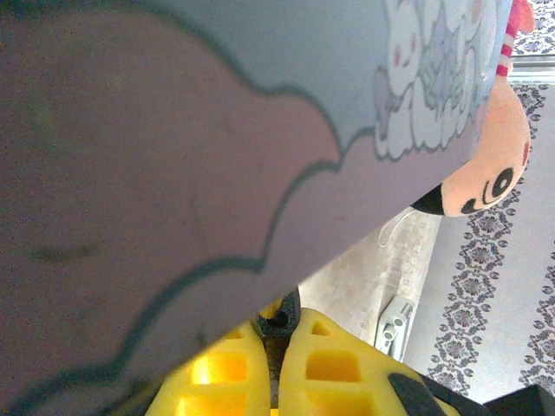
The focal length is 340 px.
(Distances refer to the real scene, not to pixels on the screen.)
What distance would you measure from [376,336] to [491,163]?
0.777ft

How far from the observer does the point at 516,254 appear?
59.3 cm

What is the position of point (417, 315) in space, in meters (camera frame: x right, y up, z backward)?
(0.282, -0.204, -0.657)

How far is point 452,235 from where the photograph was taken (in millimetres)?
652

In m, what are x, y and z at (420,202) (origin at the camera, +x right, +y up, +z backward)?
(0.109, 0.006, -0.249)

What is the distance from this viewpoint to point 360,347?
0.070 metres

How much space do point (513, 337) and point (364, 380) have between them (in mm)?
676

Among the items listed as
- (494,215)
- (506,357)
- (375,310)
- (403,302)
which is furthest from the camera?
(494,215)

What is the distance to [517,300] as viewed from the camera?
0.581 meters

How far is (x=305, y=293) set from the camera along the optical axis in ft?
0.686

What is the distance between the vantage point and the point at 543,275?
1.868 feet

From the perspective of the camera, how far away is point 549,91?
61.3 centimetres

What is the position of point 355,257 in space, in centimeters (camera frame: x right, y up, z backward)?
(6.6, -3.7, -26.8)

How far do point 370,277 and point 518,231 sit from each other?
0.448 m

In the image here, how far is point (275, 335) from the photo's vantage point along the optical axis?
0.080 metres

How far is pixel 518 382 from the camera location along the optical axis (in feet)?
1.840

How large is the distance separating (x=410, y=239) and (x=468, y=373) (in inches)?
13.85

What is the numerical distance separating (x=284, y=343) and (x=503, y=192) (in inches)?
8.98

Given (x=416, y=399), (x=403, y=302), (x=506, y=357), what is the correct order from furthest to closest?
(x=506, y=357) → (x=403, y=302) → (x=416, y=399)

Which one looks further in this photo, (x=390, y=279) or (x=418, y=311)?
(x=418, y=311)

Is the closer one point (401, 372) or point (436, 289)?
point (401, 372)

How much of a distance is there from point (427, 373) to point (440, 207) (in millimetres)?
529

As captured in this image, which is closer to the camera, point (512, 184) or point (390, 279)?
point (512, 184)
